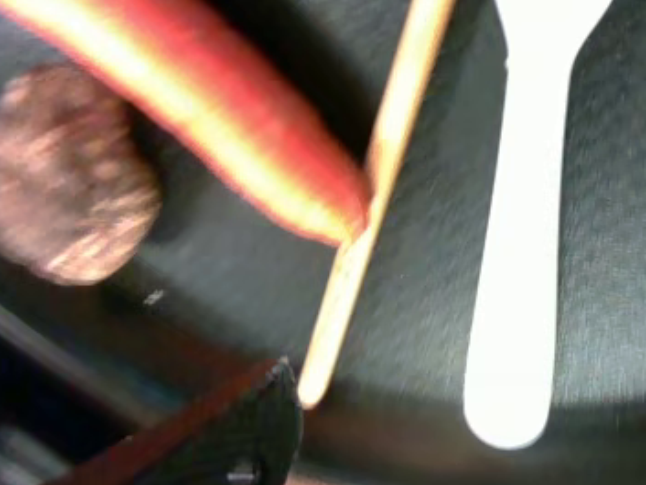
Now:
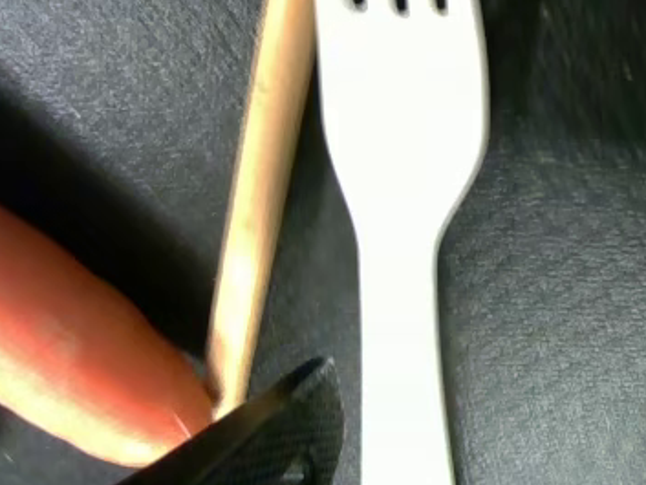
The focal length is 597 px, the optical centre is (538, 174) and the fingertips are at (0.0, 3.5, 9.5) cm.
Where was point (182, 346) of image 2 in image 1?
[348, 148]
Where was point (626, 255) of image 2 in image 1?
out of view
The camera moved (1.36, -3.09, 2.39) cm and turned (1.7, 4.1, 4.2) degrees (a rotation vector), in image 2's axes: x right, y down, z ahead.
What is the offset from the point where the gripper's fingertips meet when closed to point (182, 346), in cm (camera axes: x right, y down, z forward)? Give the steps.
Same point in image 1: (348, 148)
Lens distortion: small
With the camera's turn undone = (348, 148) rotated by (-1.7, -4.1, -4.2) degrees = (299, 181)
Parallax in y = 181 − 346 = -165 px
Pixels from centre = 181 − 174 = 7 px
Depth = (focal length × move down − pixels from centre × move ahead) / parallax = (597 × (-3.09) − 7 × 2.39) / (-165) = (-1844.73 − 16.73) / (-165) = -1861.46 / (-165) = 11.3 cm
Right of the camera = (x − centre x) × depth / focal length = (182 − 538) × 11.3 / 597 = -6.7 cm
Down from the camera = (y − centre y) × depth / focal length = (346 − 174) × 11.3 / 597 = 3.3 cm
From the fingertips = (right, down, depth) − fingertips = (-6.7, 3.3, 11.3) − (0.0, 3.5, 9.5) = (-6.7, -0.2, 1.8) cm
Between the fingers? no
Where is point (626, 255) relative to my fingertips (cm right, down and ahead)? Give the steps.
Same point in image 1: out of view, so can't triangulate
Depth by eye ≈ 10.4 cm
Right of the camera = (x − centre x) × depth / focal length = (626 − 538) × 10.4 / 597 = 1.5 cm
Down from the camera = (y − centre y) × depth / focal length = (255 − 174) × 10.4 / 597 = 1.4 cm
From the fingertips = (right, down, depth) − fingertips = (1.5, 1.4, 10.4) − (0.0, 3.5, 9.5) = (1.5, -2.1, 0.9) cm
Between the fingers? no
